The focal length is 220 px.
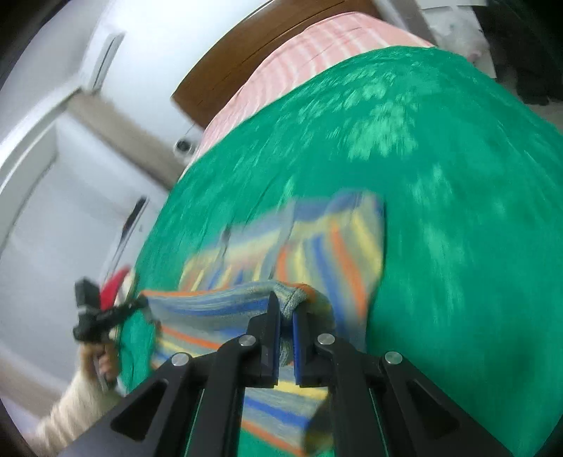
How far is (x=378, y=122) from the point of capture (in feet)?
0.95

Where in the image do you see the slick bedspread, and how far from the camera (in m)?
[457,210], 0.153 m

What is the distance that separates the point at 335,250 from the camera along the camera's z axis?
0.736ft

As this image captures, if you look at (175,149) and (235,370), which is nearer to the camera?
(235,370)

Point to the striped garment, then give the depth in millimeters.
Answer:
(334, 246), 228 millimeters

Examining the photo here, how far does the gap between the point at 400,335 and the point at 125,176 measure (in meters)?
2.67

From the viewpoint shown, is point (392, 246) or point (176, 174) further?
point (176, 174)

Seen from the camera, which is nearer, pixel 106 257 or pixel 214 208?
pixel 214 208

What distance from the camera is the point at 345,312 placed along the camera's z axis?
18.0cm

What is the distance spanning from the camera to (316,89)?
1.909ft

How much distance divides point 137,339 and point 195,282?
347 mm

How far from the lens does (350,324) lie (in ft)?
0.56

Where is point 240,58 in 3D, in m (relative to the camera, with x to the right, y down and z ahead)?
(-0.308, -1.299, 1.126)

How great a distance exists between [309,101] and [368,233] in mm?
527

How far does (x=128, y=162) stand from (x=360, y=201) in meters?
2.61

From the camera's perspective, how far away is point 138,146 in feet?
6.10

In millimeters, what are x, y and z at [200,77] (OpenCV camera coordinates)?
(-675, -1313, 1288)

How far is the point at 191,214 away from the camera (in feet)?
2.12

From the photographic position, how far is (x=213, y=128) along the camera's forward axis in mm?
1463
